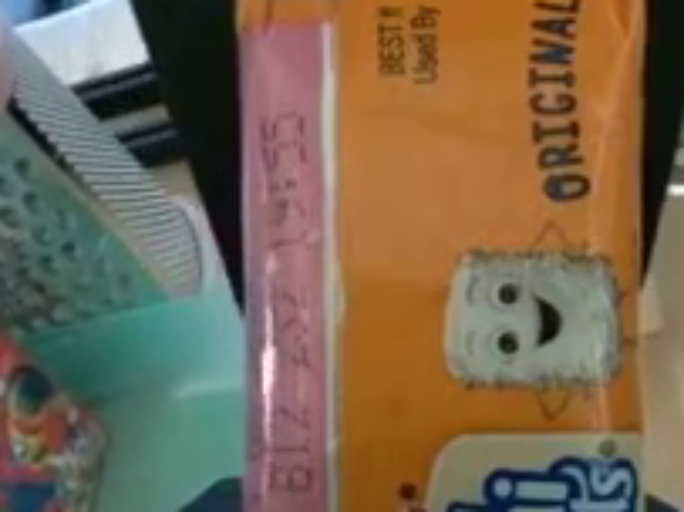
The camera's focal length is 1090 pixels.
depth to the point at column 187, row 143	10.3 centimetres
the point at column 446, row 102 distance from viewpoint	9.2 centimetres
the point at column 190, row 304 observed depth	53.5 centimetres
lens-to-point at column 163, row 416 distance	56.7 centimetres
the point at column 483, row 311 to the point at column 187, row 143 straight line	3.4 centimetres
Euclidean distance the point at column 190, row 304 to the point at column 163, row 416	7.0 centimetres
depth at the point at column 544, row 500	8.6 centimetres
